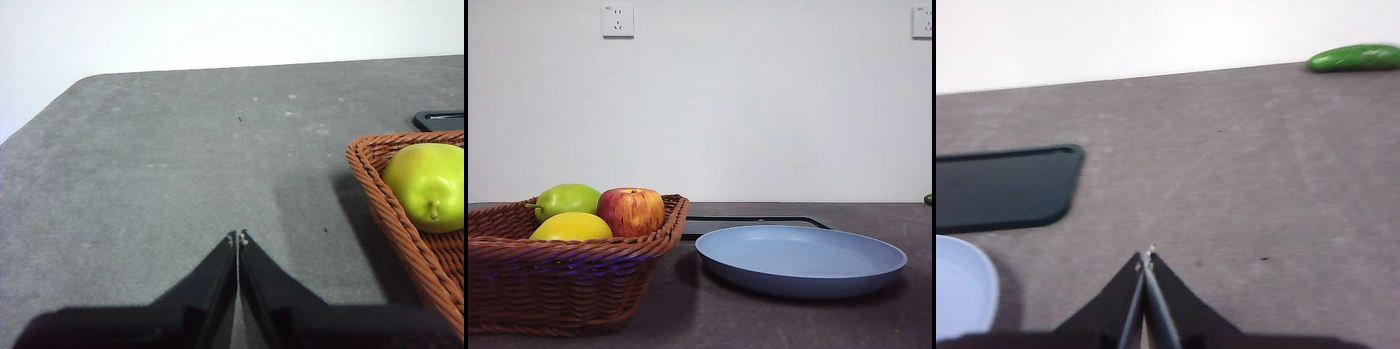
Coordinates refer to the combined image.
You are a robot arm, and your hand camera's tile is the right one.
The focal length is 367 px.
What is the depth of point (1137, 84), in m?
0.699
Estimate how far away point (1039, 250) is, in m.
0.327
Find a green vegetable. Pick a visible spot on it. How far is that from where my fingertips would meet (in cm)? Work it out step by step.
Where the fingertips would meet: pixel (1147, 278), depth ≈ 12.3 cm
Green vegetable: pixel (1355, 57), depth ≈ 63.5 cm
Forward = object depth - fingertip depth = 63.5 - 12.3 = 51.2 cm
Right of the fingertips ≈ 36.0 cm
Down from the fingertips ≈ -25.7 cm
Total distance = sqrt(forward^2 + right^2 + down^2) = sqrt(51.2^2 + 36.0^2 + (-25.7)^2) = 67.7 cm
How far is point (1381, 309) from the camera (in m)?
0.249
